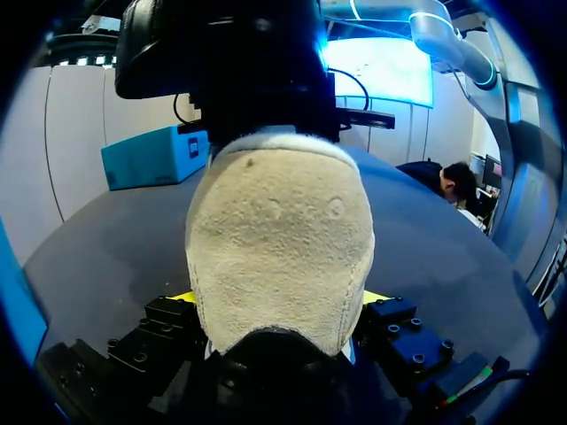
Is it the spot at (310, 208) or the spot at (156, 198) that's farther from the camera?

the spot at (156, 198)

Is it the spot at (285, 319) or the spot at (389, 93) that's farther from the camera?

the spot at (389, 93)

Find the real distance, not the image one, between the spot at (138, 114) and the spot at (310, 208). No need to be exact. Spell it out.

two hundred fifty-nine centimetres

Give me the range from the camera to the spot at (363, 135). No need to be exact. Spell it out.

one hundred eighty-five centimetres

Report the point-to-point distance between the spot at (411, 143) and the spot at (156, 198). No need to be exact. Spell it out.

two hundred twenty-eight centimetres

Would you say the spot at (411, 143) sits under 79 centimetres away from the camera? Yes or no?

no

